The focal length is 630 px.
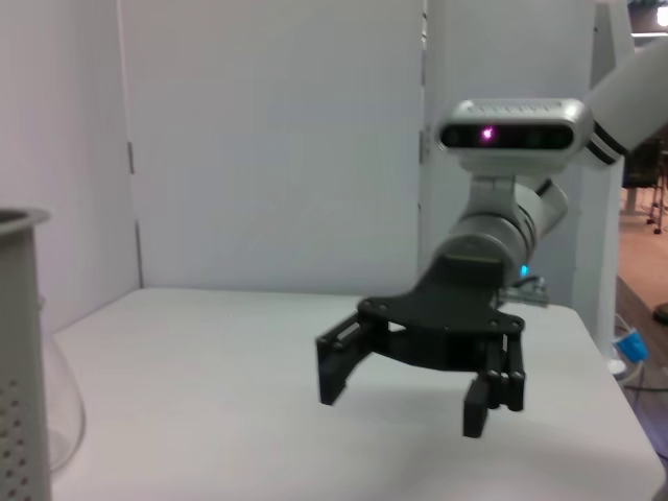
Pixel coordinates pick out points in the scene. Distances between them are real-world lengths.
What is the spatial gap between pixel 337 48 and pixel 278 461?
0.54m

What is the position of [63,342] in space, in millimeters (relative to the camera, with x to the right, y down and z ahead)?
(-289, 96, 702)

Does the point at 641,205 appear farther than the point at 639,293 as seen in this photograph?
Yes

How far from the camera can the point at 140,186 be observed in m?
0.88

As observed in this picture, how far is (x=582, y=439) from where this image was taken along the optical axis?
18.70 inches

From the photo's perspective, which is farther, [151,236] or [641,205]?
[641,205]

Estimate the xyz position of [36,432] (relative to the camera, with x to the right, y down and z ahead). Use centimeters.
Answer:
(-14.3, 8.8, 31.6)

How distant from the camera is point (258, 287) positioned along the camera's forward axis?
34.86 inches

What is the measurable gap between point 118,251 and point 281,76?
317 mm

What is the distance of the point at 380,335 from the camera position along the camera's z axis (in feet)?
1.16

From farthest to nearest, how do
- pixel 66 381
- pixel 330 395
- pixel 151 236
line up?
1. pixel 151 236
2. pixel 66 381
3. pixel 330 395

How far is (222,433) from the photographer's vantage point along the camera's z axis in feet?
1.62

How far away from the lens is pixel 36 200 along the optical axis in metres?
0.69

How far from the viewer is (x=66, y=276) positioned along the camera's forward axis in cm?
74.7

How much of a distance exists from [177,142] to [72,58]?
16.8 centimetres

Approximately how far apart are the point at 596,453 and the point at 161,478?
0.30 meters

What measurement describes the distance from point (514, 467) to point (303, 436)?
0.503 ft

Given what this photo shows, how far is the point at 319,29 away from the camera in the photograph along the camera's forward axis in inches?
31.53

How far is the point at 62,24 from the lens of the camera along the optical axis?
0.72 meters

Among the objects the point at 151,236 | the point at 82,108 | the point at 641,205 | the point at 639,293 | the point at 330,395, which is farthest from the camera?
the point at 641,205

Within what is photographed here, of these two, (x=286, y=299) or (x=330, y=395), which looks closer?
(x=330, y=395)

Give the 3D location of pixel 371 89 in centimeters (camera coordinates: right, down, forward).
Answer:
(5.5, -21.0, 80.5)

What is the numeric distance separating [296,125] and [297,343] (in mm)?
305
